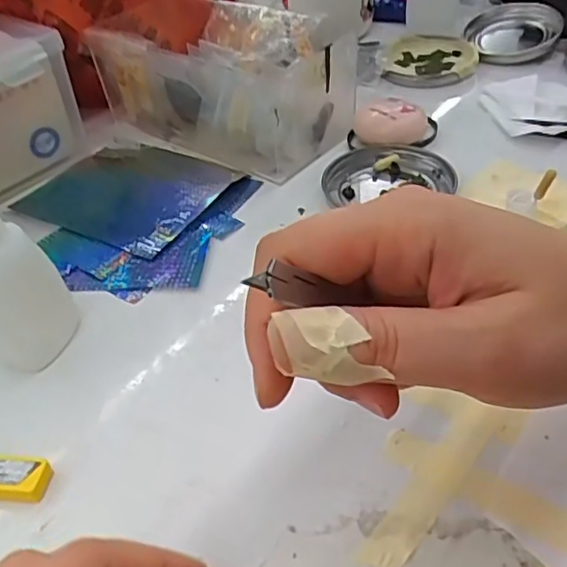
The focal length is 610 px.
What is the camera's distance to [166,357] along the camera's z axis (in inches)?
11.31

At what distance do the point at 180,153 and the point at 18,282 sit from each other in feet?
0.606

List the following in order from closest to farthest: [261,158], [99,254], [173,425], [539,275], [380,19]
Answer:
[539,275] → [173,425] → [99,254] → [261,158] → [380,19]

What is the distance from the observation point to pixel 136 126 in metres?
0.460

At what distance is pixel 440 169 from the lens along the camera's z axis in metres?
0.380

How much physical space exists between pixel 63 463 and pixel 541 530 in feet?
0.610

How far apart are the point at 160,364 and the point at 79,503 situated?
0.070 m

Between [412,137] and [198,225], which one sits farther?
[412,137]

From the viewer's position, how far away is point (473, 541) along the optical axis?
0.214m

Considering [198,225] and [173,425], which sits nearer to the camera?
[173,425]

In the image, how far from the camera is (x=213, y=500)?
9.20 inches

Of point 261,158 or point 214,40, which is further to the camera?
point 214,40

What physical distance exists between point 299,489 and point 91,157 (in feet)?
1.009

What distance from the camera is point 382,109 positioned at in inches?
15.91

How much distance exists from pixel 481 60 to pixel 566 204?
249mm

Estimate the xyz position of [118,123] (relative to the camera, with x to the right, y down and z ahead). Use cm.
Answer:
(-12.6, -12.2, 46.7)

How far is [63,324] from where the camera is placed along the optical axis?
0.298m

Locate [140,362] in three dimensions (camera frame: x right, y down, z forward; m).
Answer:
(-0.068, 0.037, 0.289)

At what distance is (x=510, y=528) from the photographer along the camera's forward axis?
21.4 cm

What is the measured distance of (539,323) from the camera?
0.506ft

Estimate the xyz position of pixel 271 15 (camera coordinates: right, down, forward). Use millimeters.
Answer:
(-8, -186, 421)

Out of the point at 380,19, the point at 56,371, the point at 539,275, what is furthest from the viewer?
the point at 380,19

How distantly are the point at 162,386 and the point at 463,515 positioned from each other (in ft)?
0.448
